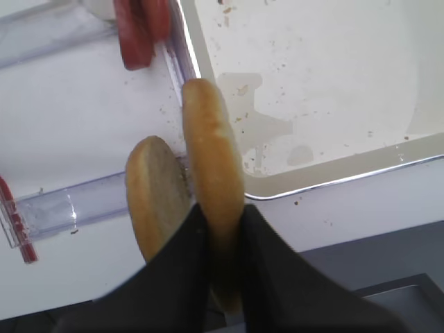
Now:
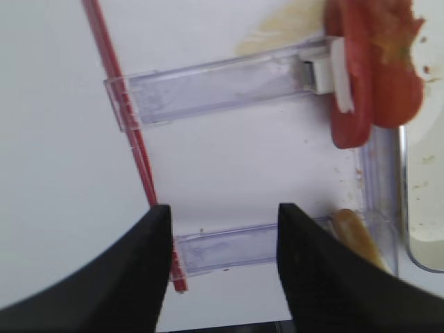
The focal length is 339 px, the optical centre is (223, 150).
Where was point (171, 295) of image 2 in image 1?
[20, 266]
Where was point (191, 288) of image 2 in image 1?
[40, 257]
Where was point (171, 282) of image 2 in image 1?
[17, 248]
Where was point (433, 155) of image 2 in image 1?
[245, 87]
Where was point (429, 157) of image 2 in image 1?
[241, 89]
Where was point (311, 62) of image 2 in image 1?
out of view
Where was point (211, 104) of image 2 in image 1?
[30, 52]
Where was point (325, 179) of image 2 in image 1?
[152, 120]
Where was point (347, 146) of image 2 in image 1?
[129, 63]
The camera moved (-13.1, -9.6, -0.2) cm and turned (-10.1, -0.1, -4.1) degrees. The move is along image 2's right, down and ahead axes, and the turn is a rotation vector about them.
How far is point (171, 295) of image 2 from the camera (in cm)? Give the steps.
Same point in image 1: (20, 266)
Lens distortion: small
With the camera's turn undone = (20, 266) rotated by (10.1, 0.1, 4.1) degrees = (23, 188)
Parallax in x = 23 − 171 = -148 px
Pixels from centre = 23 − 223 = -200 px
Depth = (focal length × move right − pixels from centre × move ahead) / parallax = (339 × (-13.1) − (-200) × (-0.2)) / (-148) = (-4440.9 − 40) / (-148) = -4480.9 / (-148) = 30.3 cm
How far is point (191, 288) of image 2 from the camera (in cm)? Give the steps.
Same point in image 1: (40, 257)
Lens distortion: small
With the camera's turn undone = (40, 257) rotated by (10.1, 0.1, 4.1) degrees = (42, 181)
Parallax in x = 42 − 191 = -149 px
Pixels from centre = 42 − 223 = -181 px
Depth = (focal length × move right − pixels from centre × move ahead) / parallax = (339 × (-13.1) − (-181) × (-0.2)) / (-149) = (-4440.9 − 36.2) / (-149) = -4477.1 / (-149) = 30.0 cm
